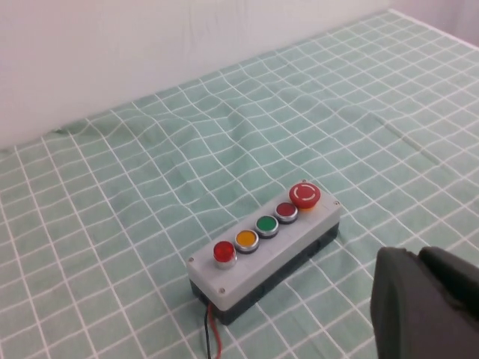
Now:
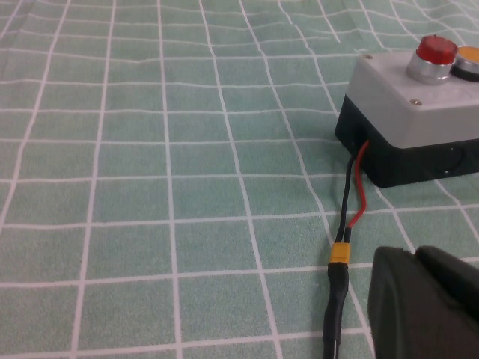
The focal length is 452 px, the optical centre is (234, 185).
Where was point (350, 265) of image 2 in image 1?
out of view
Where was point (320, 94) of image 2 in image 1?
[177, 261]
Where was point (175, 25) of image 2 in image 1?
[62, 238]
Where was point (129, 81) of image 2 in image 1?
[51, 312]
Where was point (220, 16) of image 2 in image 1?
[90, 213]
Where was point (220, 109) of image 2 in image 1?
[118, 307]
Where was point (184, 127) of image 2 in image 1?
[101, 335]
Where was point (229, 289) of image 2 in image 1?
out of view
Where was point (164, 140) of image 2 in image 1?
[92, 354]
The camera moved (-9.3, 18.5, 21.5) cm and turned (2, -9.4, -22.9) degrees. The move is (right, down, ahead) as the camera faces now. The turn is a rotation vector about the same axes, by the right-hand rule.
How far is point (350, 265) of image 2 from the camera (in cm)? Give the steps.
Same point in image 1: out of view, so can't triangulate
Depth ≈ 26.5 cm
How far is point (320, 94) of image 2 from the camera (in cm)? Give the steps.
Same point in image 1: (177, 261)
Lens distortion: small
Without the rotation = (177, 261) rotated by (-2, 9.4, 22.9) degrees = (221, 262)
Shift in y = 262 - 94 = 168 px
Pixels from centre = 262 - 185 = 77 px
Depth = (focal length · move down - pixels from centre · move ahead) / shift = (452 · 18.5 - 77 · 21.5) / 168 = (8362 - 1655.5) / 168 = 6706.5 / 168 = 39.9 cm
